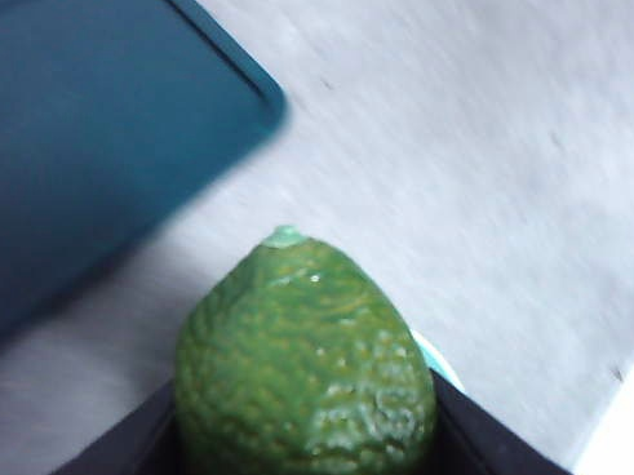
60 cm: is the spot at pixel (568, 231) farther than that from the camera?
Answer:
No.
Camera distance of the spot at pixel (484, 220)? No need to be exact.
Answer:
About 37 cm.
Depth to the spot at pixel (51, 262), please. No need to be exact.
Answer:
About 27 cm.
